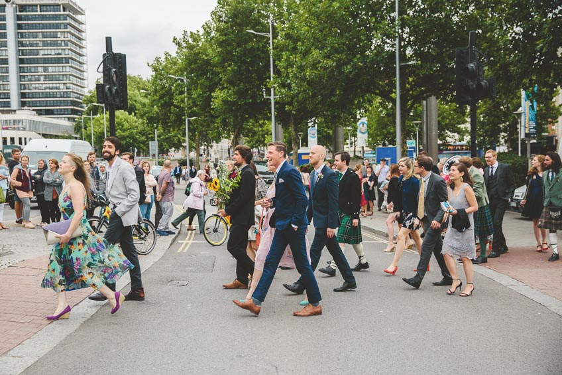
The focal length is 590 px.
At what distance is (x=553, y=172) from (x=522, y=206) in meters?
1.35

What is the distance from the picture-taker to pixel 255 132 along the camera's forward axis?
2943 inches

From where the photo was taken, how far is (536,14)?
16.0 metres

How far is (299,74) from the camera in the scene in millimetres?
26562

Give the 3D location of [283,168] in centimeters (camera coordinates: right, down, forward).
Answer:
(3, -20, 647)

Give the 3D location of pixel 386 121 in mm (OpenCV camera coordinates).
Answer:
(12102, -7636, 67938)

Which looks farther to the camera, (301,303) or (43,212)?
(43,212)

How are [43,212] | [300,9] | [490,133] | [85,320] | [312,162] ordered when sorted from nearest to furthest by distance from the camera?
[85,320]
[312,162]
[43,212]
[300,9]
[490,133]

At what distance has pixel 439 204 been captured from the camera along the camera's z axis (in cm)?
789

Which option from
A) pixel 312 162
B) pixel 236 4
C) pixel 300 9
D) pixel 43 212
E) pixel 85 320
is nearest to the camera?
pixel 85 320

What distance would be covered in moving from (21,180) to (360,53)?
595 inches

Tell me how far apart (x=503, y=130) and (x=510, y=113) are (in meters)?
2.30

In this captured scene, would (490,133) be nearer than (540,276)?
No

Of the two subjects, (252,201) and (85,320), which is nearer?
(85,320)

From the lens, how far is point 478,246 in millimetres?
11070

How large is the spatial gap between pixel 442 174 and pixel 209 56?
104 ft

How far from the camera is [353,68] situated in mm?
24156

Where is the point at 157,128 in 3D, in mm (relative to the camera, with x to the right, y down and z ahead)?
(-12020, -5736, 57344)

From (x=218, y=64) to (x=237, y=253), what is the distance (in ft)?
114

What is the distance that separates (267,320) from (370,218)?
41.1 ft

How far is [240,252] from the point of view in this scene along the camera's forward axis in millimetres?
7516

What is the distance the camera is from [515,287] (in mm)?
7750

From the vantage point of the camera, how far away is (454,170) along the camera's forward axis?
752cm
